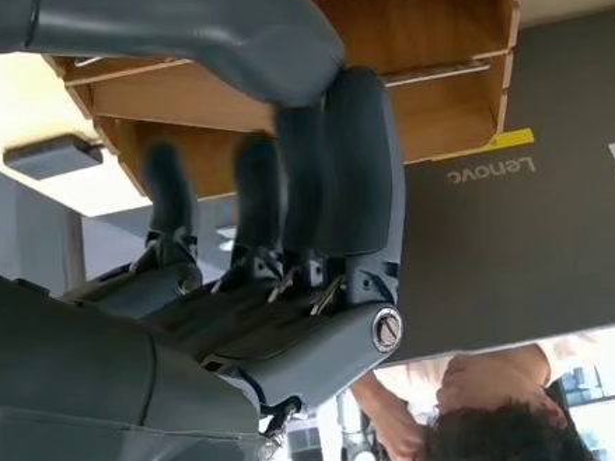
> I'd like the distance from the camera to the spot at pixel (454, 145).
13.2 inches.
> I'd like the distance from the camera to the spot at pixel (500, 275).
14.9 inches.
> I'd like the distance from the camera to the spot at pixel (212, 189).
13.4 inches.
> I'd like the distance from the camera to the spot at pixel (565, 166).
16.1 inches.
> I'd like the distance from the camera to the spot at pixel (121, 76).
11.9 inches.
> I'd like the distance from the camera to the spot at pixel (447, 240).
15.6 inches.
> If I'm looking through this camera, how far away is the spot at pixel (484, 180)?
16.3 inches.
